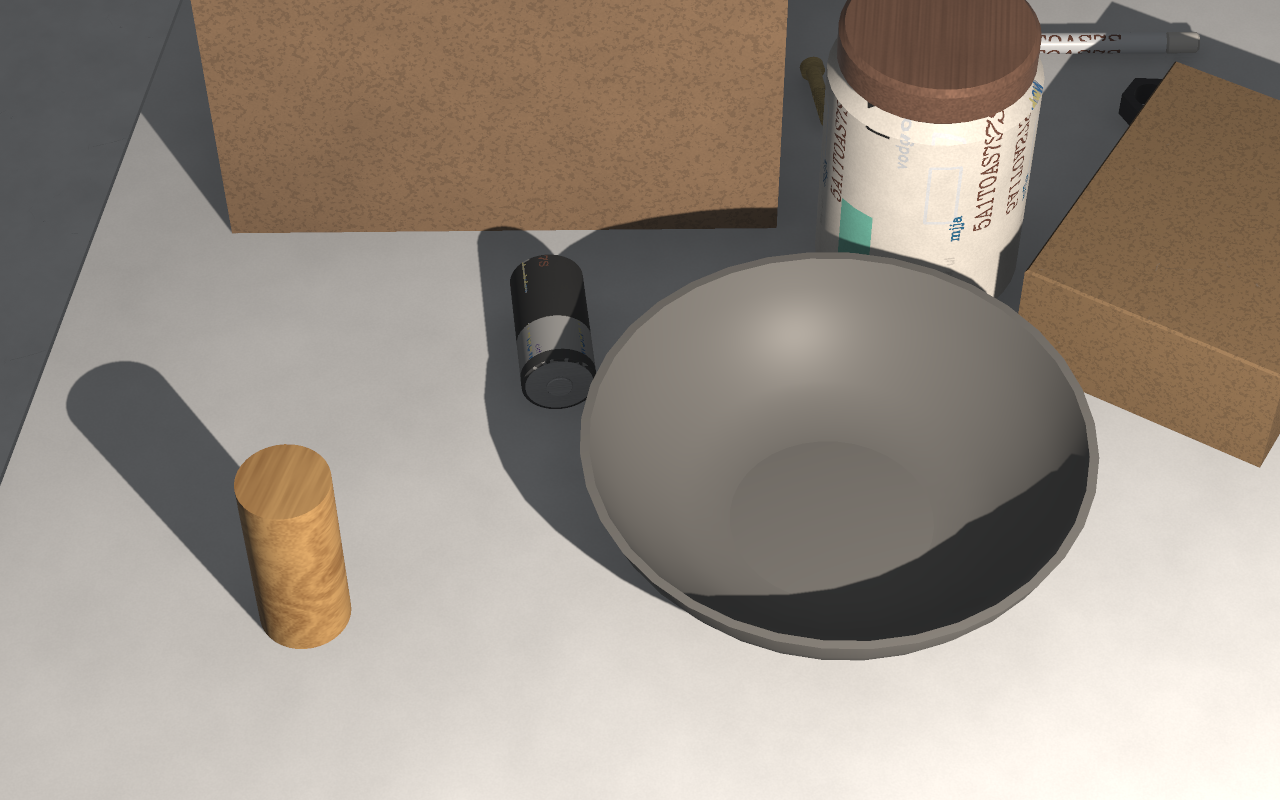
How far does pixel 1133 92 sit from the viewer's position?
97.0 cm

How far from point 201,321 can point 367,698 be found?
176mm

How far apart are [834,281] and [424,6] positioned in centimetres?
16.6

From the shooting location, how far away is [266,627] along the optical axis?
0.815m

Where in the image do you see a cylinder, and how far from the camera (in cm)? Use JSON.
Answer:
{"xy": [293, 545], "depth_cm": 77.5}

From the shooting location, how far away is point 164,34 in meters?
2.394

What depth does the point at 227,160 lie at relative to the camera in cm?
91.0

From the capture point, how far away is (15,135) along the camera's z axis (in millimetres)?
2305

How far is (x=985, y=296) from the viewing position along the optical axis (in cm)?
85.2

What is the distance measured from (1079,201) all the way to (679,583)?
201 millimetres

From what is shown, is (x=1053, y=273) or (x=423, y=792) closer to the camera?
(x=423, y=792)

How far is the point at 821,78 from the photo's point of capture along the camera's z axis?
38.62 inches

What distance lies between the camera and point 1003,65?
0.829m

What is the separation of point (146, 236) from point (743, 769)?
0.314 m

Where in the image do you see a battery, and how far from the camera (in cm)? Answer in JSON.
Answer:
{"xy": [552, 331], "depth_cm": 86.9}

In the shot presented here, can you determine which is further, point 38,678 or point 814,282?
point 814,282

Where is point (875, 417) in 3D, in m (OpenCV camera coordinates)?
(0.080, 0.006, 0.870)

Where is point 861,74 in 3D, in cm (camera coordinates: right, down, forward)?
(7.2, -10.6, 83.2)

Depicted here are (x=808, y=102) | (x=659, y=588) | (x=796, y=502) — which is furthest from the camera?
(x=808, y=102)
